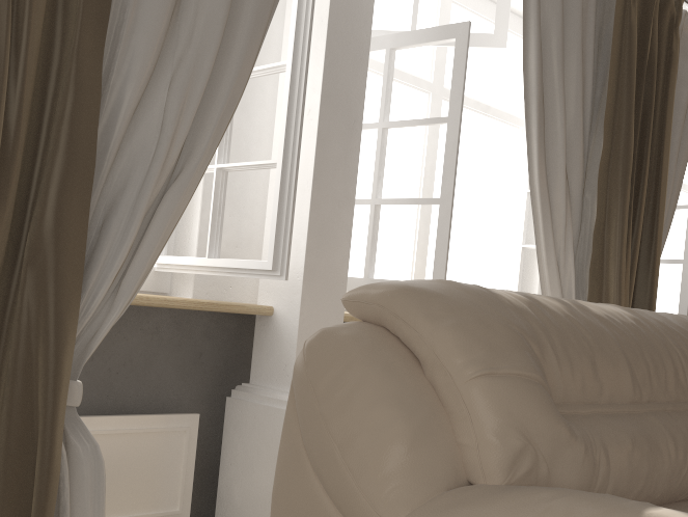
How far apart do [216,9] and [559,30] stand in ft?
4.84

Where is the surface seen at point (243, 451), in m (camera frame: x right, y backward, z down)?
(-0.32, -2.88, 0.61)

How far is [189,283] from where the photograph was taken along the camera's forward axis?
9.87ft

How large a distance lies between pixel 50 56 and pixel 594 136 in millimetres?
2193

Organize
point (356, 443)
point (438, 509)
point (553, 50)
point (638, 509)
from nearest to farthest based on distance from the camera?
point (638, 509) < point (438, 509) < point (356, 443) < point (553, 50)

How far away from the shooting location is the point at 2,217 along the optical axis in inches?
68.2

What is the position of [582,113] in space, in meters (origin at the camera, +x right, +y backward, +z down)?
(0.85, -3.29, -0.51)

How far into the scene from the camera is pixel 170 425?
9.22 feet

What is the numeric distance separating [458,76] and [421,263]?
1.15 m

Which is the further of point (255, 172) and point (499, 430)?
point (255, 172)

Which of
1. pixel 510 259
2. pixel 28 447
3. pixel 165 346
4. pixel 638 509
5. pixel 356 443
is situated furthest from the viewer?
pixel 510 259

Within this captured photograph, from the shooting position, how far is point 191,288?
3.00 m

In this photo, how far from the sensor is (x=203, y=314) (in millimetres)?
3030

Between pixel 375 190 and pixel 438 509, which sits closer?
pixel 438 509

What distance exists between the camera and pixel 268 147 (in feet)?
10.5

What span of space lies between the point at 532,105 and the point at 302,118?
0.95m

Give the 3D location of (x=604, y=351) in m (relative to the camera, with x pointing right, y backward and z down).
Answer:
(0.57, -1.99, 0.20)

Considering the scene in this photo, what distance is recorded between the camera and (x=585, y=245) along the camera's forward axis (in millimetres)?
3460

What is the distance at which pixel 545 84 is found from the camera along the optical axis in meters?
3.18

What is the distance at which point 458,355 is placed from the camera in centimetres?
165

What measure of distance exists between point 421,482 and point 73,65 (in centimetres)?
102

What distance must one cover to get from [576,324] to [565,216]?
131cm
